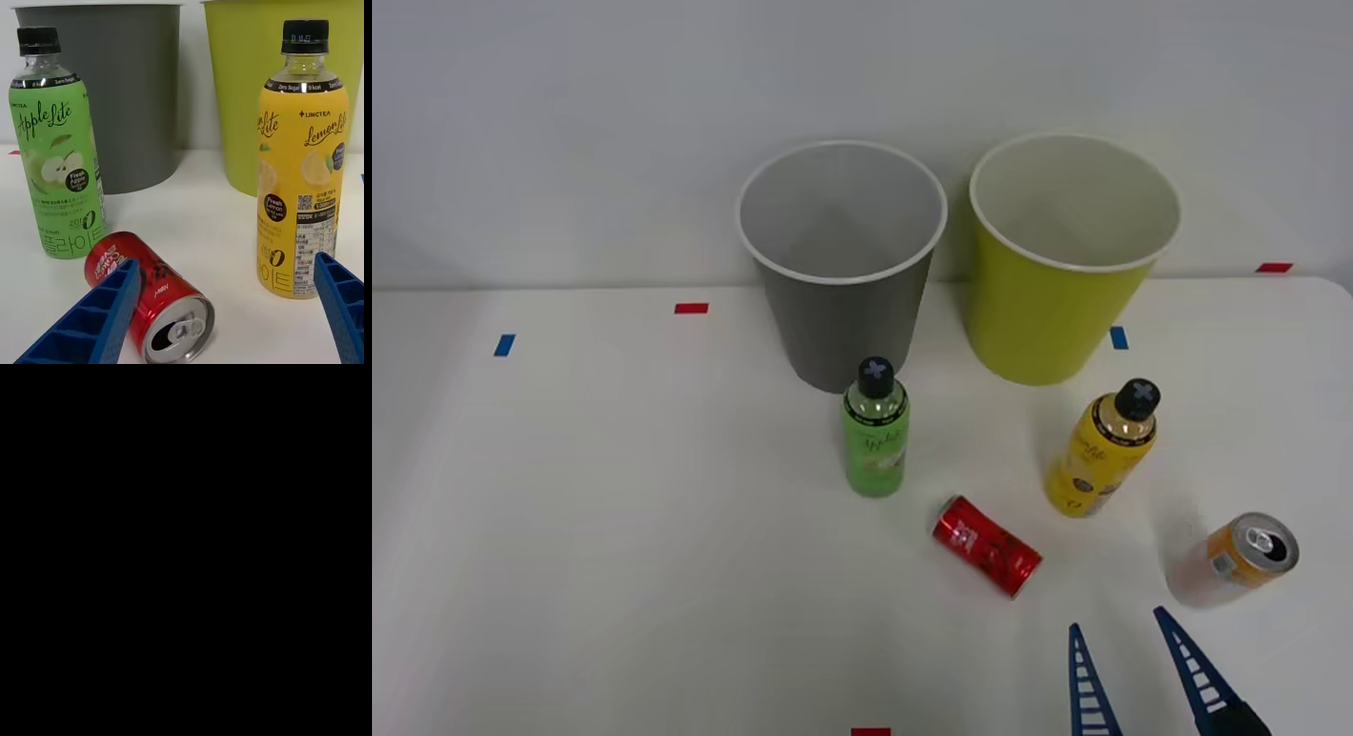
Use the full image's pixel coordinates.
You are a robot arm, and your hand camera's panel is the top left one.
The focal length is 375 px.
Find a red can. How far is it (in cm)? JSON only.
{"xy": [153, 300], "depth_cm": 22.5}
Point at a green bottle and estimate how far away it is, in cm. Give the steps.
Position in the image: (56, 157)
Edges: (32, 27), (82, 256)
Apparent span = √((82 − 32)² + (256 − 27)²) = 234 px
Physical span ≈ 20.4 cm
Depth = focal length × physical span ÷ apparent span = 375 × 20.4 ÷ 234 = 32.7 cm
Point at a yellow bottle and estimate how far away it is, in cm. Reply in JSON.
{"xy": [300, 167], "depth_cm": 25.2}
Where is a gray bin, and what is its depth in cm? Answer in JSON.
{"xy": [118, 92], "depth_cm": 43.0}
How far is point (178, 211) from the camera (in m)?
0.437
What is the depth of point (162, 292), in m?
0.230
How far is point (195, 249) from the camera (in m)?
0.365
